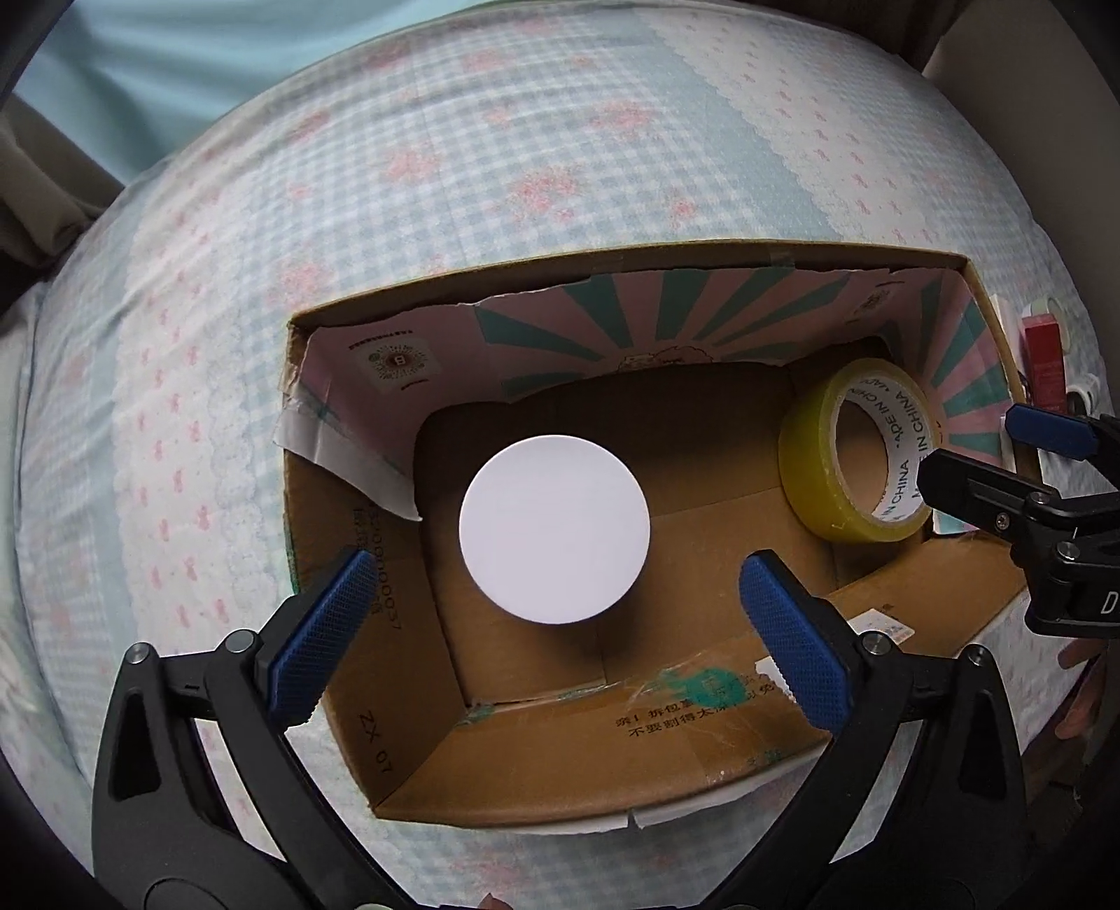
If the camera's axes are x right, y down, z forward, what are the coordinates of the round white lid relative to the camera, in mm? (-3, 32, 151)
